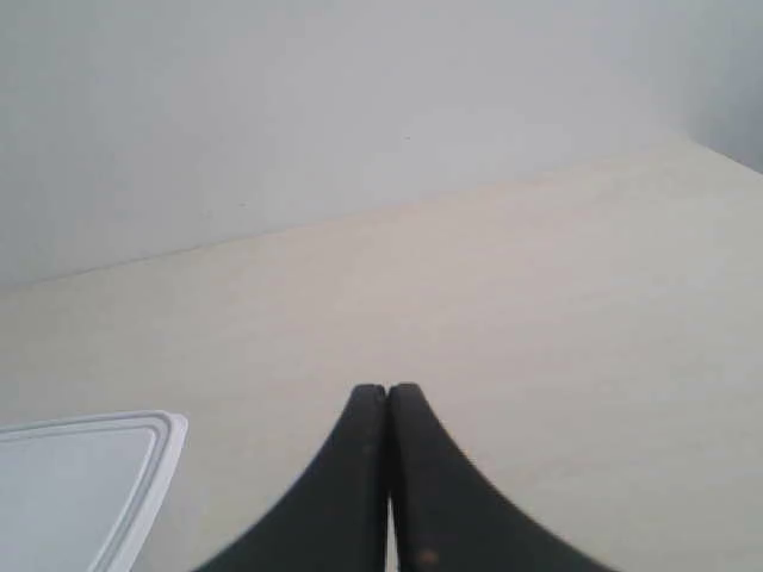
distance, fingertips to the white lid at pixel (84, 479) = 306 mm
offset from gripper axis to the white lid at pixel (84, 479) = left by 174 mm, down by 169 mm
